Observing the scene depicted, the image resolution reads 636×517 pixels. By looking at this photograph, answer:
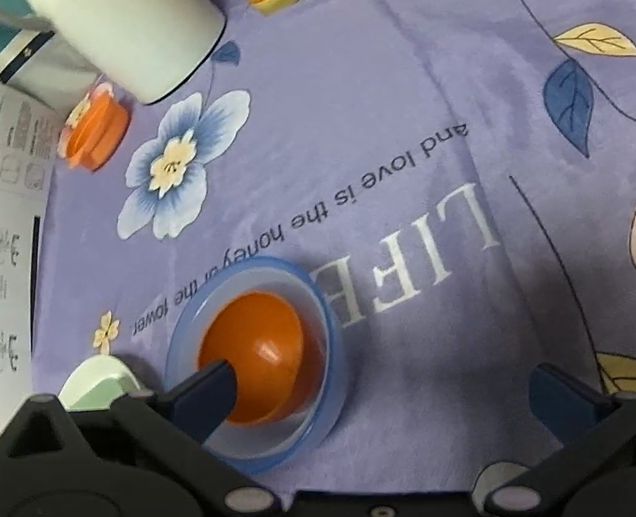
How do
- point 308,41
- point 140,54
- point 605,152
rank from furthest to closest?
point 140,54, point 308,41, point 605,152

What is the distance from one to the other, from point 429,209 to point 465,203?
20 mm

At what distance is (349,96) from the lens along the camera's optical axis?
30.3 centimetres

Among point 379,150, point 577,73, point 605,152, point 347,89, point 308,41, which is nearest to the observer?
point 605,152

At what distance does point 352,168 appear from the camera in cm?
27.3

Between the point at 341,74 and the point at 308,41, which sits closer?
the point at 341,74

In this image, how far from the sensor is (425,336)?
207mm

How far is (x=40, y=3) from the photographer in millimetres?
347

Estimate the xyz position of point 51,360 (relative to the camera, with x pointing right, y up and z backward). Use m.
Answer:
(-0.290, -0.107, -0.417)

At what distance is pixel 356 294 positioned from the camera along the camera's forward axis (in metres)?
0.238

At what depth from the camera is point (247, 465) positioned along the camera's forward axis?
19.2 centimetres

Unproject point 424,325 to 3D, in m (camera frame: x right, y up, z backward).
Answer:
(0.050, -0.032, -0.210)

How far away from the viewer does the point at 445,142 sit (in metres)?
0.241

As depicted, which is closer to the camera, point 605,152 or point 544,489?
point 544,489

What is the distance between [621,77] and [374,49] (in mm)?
179

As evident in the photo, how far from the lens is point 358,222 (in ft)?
0.836

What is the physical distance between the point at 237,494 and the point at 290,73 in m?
0.351

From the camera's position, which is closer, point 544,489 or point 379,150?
point 544,489

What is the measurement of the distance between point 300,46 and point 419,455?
331 millimetres

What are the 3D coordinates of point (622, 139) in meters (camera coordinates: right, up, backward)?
(0.147, 0.060, -0.180)

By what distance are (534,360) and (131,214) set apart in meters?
0.375

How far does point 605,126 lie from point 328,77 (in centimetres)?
20.6

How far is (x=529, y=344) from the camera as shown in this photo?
0.178m
